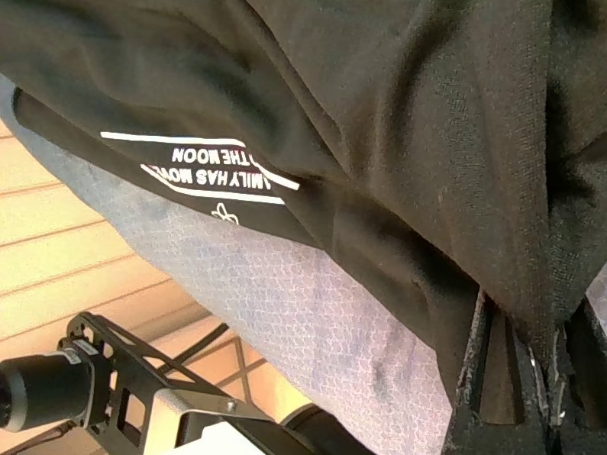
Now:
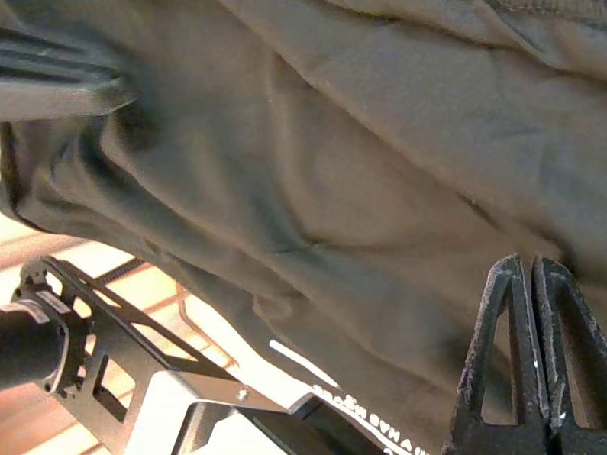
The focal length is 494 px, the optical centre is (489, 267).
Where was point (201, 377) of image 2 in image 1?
[196, 393]
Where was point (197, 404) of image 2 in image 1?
[188, 414]
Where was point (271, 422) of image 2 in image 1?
[246, 425]
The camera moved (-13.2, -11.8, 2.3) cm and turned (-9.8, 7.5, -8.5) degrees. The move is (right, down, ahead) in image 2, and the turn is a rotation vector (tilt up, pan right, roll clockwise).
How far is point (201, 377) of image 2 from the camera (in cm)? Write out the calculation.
In image 1: (196, 393)
Lens distortion: small
Without the rotation = (196, 393) rotated by (9.8, -7.5, 8.5) degrees = (98, 261)
Parallax in y = 261 - 377 = -116 px
Pixels from centre = 261 - 267 = -6 px
Depth = (focal length * move down - pixels from centre * move ahead) / parallax = (494 * (-11.8) - (-6) * 2.3) / (-116) = (-5829.2 - (-13.8)) / (-116) = -5815.4 / (-116) = 50.1 cm
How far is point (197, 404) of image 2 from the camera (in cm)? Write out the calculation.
In image 1: (188, 414)
Lens distortion: small
Without the rotation = (188, 414) rotated by (9.8, -7.5, 8.5) degrees = (88, 282)
Parallax in y = 282 - 404 = -122 px
Pixels from centre = 282 - 267 = 15 px
Depth = (focal length * move down - pixels from centre * move ahead) / parallax = (494 * (-11.8) - 15 * 2.3) / (-122) = (-5829.2 - 34.5) / (-122) = -5863.7 / (-122) = 48.1 cm
